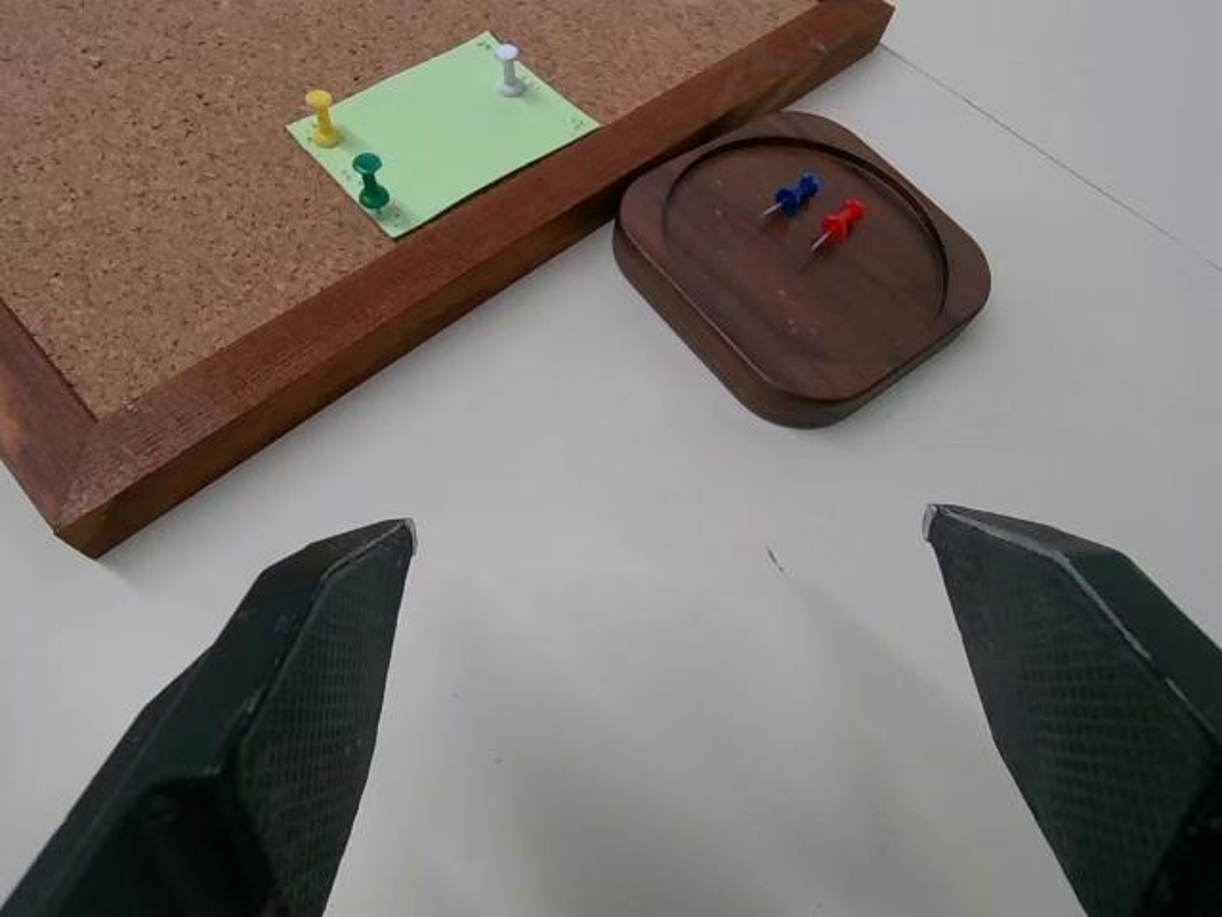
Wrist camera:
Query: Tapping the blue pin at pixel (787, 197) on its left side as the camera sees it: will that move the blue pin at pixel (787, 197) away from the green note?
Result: yes
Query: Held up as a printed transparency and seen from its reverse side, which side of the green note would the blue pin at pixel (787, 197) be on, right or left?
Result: left
